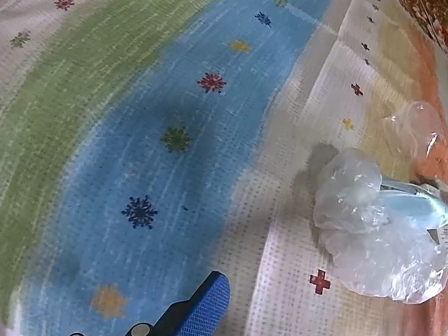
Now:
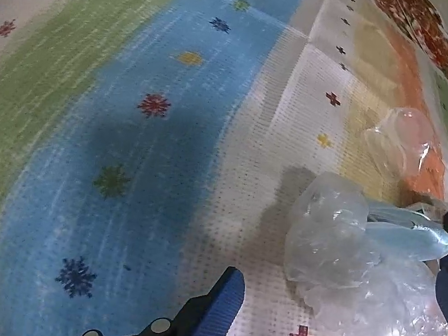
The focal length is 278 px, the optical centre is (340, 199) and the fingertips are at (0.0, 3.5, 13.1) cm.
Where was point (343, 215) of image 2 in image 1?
[362, 179]
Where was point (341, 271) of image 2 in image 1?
[357, 219]
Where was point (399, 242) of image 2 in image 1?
[405, 209]
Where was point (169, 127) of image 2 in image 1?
[225, 101]
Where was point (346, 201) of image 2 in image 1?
[365, 168]
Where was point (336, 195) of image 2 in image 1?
[358, 164]
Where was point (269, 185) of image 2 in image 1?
[302, 155]
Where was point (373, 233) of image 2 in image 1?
[385, 198]
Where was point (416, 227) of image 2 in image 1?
[418, 194]
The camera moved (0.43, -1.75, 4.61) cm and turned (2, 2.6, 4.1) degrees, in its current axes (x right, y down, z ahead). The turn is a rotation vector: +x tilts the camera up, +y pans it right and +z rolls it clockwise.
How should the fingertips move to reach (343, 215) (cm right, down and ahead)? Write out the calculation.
Match in image 1: (362, 179)
Lens distortion: small
With the camera's turn undone = (362, 179) rotated by (-2, -2.6, -4.1) degrees = (348, 188)
Shift in y = 188 - 215 = -27 px
Pixels from centre = 188 - 199 = -11 px
Depth = (focal length * move down - pixels from centre * move ahead) / shift = (278 * (-1.75) - (-11) * 4.61) / (-27) = (-486.5 - (-50.71)) / (-27) = -435.79 / (-27) = 16.1 cm
Right of the camera = (x - centre x) * depth / focal length = (343 - 340) * 16.1 / 278 = 0.2 cm
Down from the camera = (y - centre y) * depth / focal length = (215 - 199) * 16.1 / 278 = 0.9 cm
Offset = (right, down, depth) - fingertips = (0.2, 0.9, 16.1) - (0.0, 3.5, 13.1) = (0.2, -2.6, 3.0) cm
Between the fingers? no
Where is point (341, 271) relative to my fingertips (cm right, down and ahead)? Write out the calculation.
Match in image 1: (357, 219)
Lens distortion: small
With the camera's turn undone = (357, 219) rotated by (-2, -2.6, -4.1) degrees = (346, 228)
Shift in y = 228 - 271 = -43 px
Pixels from centre = 228 - 199 = 29 px
Depth = (focal length * move down - pixels from centre * move ahead) / shift = (278 * (-1.75) - 29 * 4.61) / (-43) = (-486.5 - 133.69) / (-43) = -620.19 / (-43) = 14.4 cm
Right of the camera = (x - centre x) * depth / focal length = (341 - 340) * 14.4 / 278 = 0.1 cm
Down from the camera = (y - centre y) * depth / focal length = (271 - 199) * 14.4 / 278 = 3.7 cm
Offset = (right, down, depth) - fingertips = (0.1, 3.7, 14.4) - (0.0, 3.5, 13.1) = (0.1, 0.2, 1.3) cm
Between the fingers? maybe
